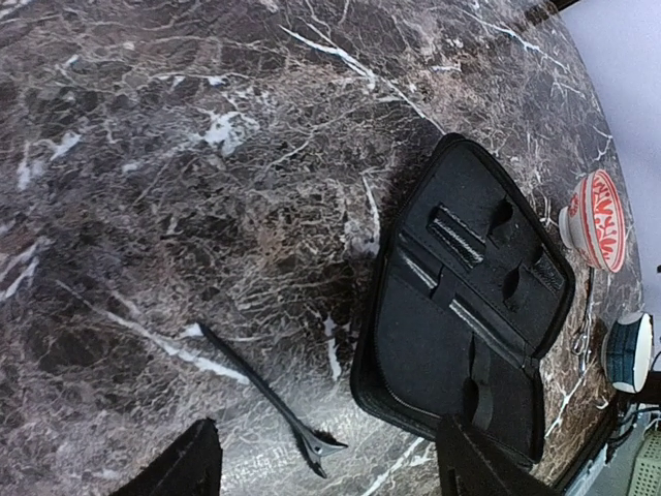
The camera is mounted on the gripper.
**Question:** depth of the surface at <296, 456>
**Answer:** Approximately 19.0 cm.

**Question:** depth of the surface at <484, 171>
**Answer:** Approximately 25.4 cm.

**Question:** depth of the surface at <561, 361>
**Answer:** Approximately 32.5 cm.

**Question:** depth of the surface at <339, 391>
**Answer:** Approximately 20.6 cm.

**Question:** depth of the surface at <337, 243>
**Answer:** Approximately 21.6 cm.

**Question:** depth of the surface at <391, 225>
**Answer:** Approximately 22.7 cm.

